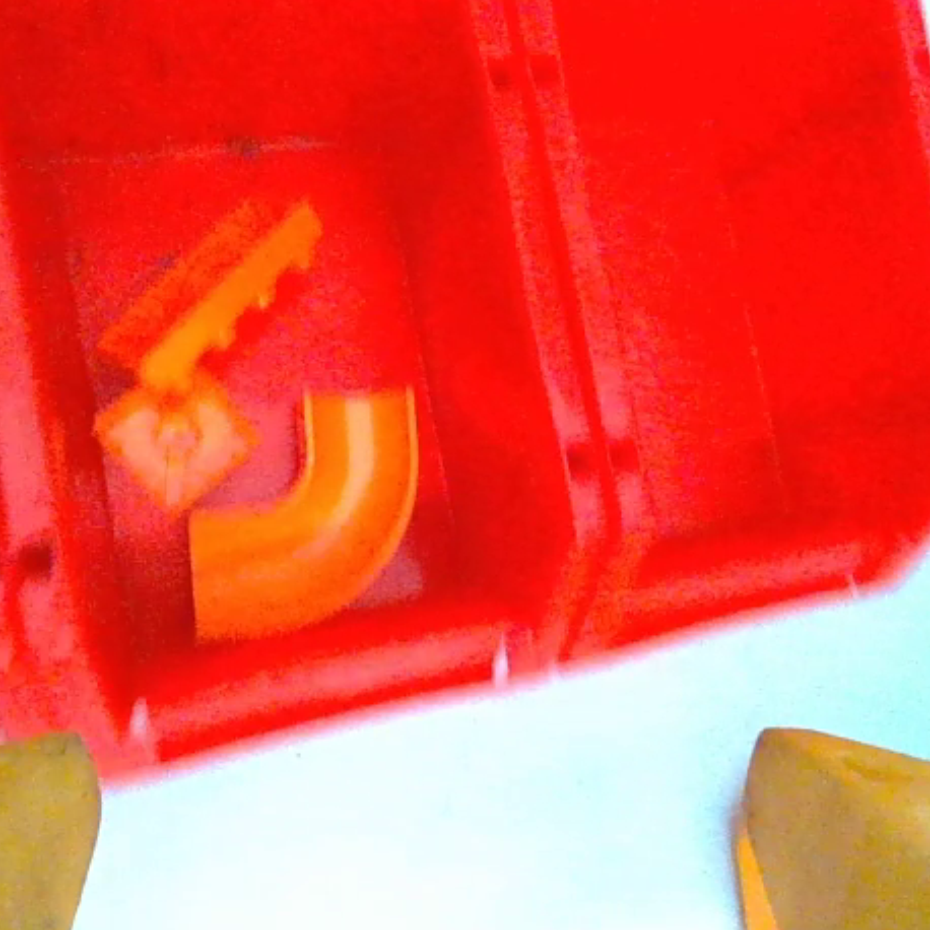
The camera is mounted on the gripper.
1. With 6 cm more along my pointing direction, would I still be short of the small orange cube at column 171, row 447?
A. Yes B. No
A
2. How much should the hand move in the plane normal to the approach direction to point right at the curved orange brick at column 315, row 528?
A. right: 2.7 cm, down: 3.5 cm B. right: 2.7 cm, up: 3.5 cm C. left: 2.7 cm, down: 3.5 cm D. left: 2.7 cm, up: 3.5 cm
C
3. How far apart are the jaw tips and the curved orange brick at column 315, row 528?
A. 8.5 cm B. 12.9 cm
B
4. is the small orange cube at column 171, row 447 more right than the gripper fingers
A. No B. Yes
A
